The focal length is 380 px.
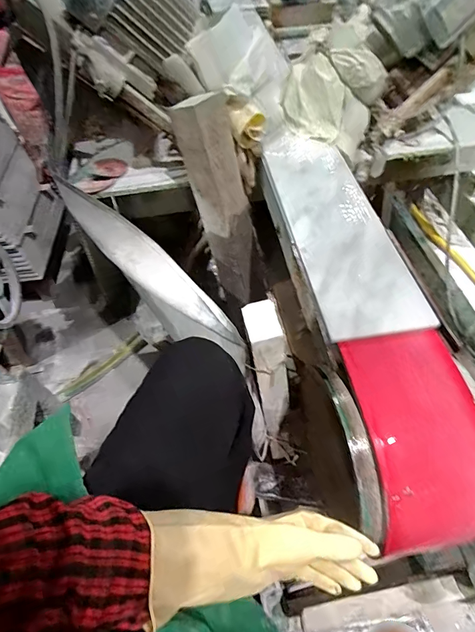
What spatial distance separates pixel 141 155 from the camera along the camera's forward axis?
33.22 inches

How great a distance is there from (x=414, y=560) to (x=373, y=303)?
0.68m

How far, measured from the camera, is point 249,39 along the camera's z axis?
718mm

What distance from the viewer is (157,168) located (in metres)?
0.86

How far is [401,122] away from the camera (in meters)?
0.83

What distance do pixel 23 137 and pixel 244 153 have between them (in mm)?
904

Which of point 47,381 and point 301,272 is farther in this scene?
point 47,381

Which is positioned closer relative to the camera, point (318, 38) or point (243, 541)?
point (243, 541)

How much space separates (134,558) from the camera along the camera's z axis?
0.33 meters

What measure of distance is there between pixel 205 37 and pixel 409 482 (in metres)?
0.78

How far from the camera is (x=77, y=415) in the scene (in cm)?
122.3

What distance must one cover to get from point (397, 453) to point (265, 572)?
199 millimetres

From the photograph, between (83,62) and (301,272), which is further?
(83,62)

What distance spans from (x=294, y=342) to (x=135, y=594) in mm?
555

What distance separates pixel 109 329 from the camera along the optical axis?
1.35 meters

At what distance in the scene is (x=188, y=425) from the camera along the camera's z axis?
1.571ft

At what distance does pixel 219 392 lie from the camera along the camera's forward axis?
491mm

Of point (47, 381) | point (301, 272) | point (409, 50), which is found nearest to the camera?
point (301, 272)

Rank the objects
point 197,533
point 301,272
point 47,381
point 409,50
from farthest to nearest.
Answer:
point 47,381, point 409,50, point 301,272, point 197,533

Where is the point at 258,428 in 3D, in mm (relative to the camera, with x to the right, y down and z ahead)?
(38, 205, 687)

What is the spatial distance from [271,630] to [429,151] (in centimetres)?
95.8

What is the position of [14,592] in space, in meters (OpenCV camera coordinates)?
(-0.150, 0.186, 0.253)

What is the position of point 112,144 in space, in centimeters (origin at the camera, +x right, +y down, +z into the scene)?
(-29.8, -40.9, 89.9)
